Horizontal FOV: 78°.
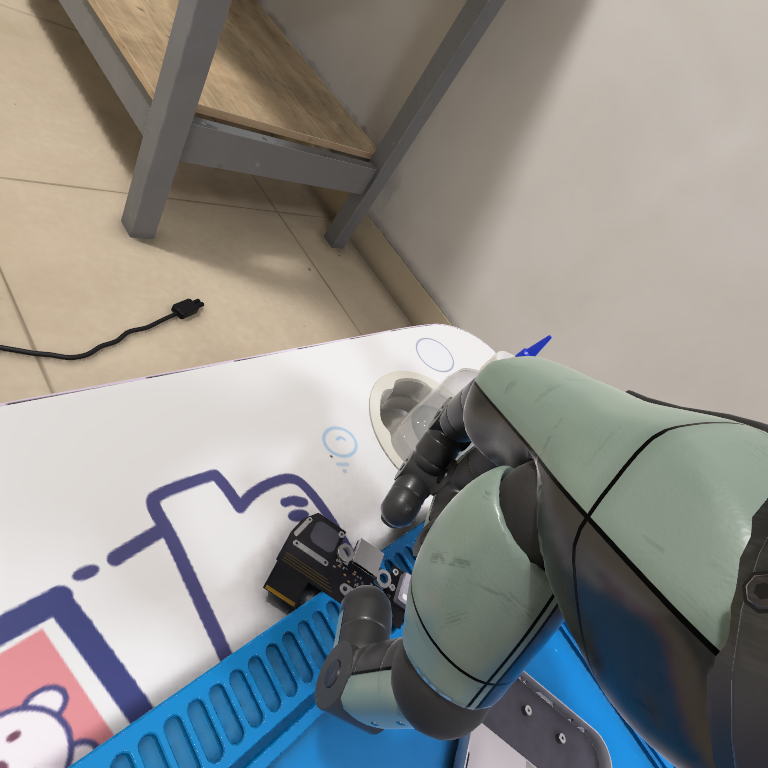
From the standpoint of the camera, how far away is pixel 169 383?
189mm

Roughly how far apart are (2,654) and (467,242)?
3.542ft

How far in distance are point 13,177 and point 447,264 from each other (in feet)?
2.758

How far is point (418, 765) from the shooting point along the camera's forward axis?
0.152 meters

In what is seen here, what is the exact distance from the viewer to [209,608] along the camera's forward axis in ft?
0.487

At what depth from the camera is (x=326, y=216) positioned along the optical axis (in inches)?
51.29

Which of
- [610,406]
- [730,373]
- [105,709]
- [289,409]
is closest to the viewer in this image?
[610,406]

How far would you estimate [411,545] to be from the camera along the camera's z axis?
20.1 centimetres

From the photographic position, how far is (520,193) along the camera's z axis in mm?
984

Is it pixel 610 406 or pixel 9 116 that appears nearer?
pixel 610 406

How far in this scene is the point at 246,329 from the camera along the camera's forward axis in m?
0.868

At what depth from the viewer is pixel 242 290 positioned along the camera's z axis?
0.926m

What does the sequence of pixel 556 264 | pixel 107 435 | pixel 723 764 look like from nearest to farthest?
1. pixel 723 764
2. pixel 107 435
3. pixel 556 264

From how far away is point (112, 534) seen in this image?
14.5 centimetres

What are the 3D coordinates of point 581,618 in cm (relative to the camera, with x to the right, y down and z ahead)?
(2.8, 3.3, 6.7)

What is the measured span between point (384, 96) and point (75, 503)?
4.115ft

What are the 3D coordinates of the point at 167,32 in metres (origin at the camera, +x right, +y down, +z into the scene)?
(-0.392, -0.636, 0.850)

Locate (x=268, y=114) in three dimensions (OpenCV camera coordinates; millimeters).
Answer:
(-217, -507, 884)

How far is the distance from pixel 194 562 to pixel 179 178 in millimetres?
1082

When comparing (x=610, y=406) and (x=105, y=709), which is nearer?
(x=610, y=406)

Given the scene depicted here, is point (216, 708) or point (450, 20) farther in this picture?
point (450, 20)

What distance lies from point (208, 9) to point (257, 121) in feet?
0.751
